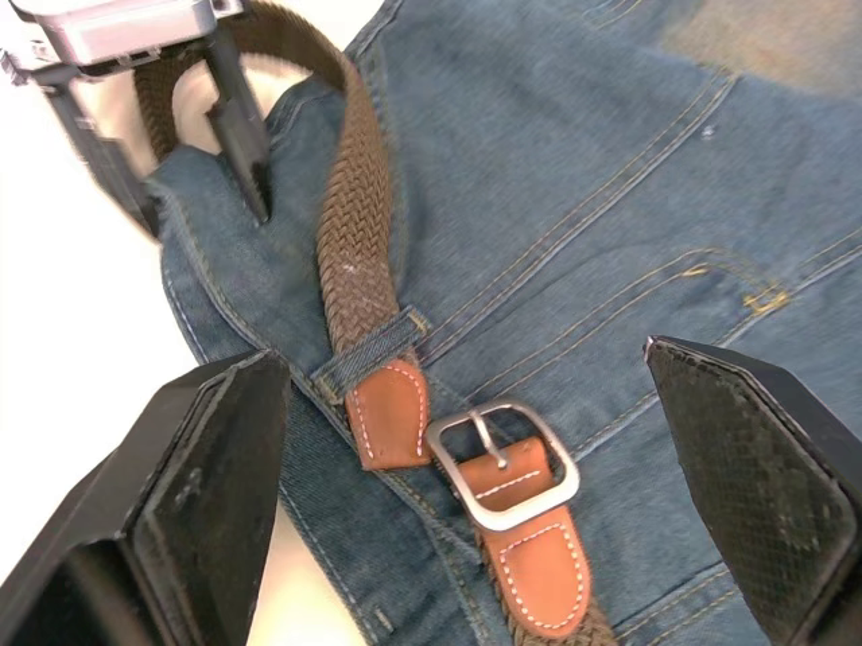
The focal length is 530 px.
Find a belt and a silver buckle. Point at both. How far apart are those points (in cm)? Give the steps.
Belt: at (509, 491), depth ≈ 17.9 cm
Silver buckle: at (499, 521), depth ≈ 17.0 cm
Gap across the image ≈ 0.8 cm
Depth gap = 17.9 - 17.0 = 0.9 cm
Straight-line distance = sqrt(gap across the image^2 + depth gap^2) = sqrt(0.8^2 + 0.9^2) = 1.2 cm
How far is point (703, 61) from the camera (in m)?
0.277
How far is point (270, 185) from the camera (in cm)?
23.3
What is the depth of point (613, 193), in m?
0.247
